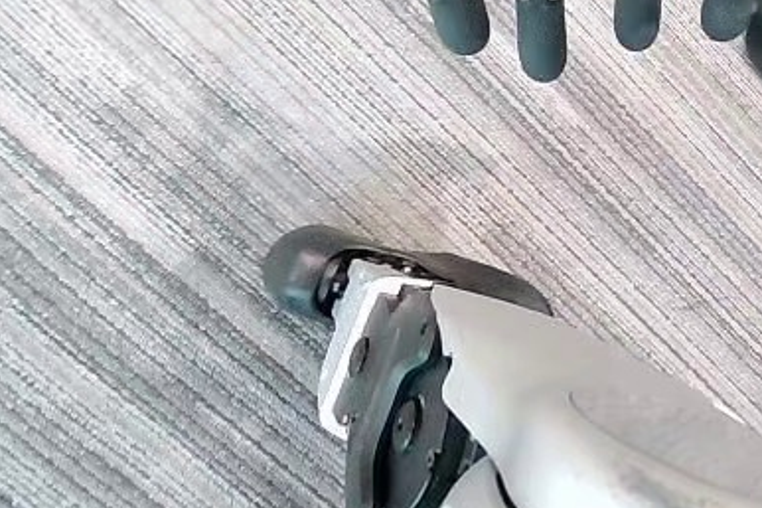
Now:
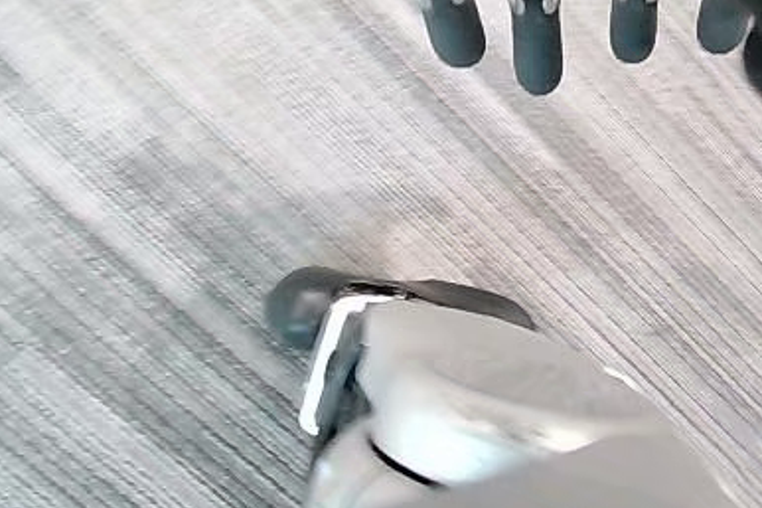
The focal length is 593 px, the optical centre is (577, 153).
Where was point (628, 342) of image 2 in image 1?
[659, 317]
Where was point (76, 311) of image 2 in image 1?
[57, 272]
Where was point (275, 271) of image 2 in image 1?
[272, 233]
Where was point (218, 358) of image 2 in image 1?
[212, 325]
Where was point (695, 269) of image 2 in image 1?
[735, 238]
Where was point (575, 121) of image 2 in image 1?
[602, 72]
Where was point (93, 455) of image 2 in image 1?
[81, 426]
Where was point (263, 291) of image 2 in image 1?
[260, 254]
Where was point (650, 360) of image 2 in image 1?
[682, 336]
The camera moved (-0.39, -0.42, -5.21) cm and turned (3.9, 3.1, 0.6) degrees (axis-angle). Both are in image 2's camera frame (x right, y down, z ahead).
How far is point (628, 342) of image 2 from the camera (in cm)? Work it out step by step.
Match in image 1: (659, 317)
Lens distortion: small
With the camera's turn undone = (659, 317) rotated by (-3.9, -3.1, -0.6) degrees = (630, 359)
Parallax in y = 359 - 342 = 17 px
Pixels from centre = 359 - 153 = 206 px
Depth = (focal length × move down - pixels from centre × move ahead) / parallax = (593 × (-0.42) - 206 × (-5.21)) / 17 = (-249.06 - (-1073.26)) / 17 = 824.2 / 17 = 48.5 cm
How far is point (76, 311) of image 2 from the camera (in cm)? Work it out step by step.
Match in image 1: (57, 272)
Lens distortion: small
With the camera's turn undone = (57, 272) rotated by (-3.9, -3.1, -0.6) degrees = (-11, 328)
Parallax in x = -11 - 76 = -87 px
Pixels from centre = -11 - 577 = -588 px
Depth = (focal length × move right - pixels from centre × move ahead) / parallax = (593 × (-0.39) - (-588) × (-5.21)) / (-87) = (-231.27 - 3063.48) / (-87) = -3294.75 / (-87) = 37.9 cm
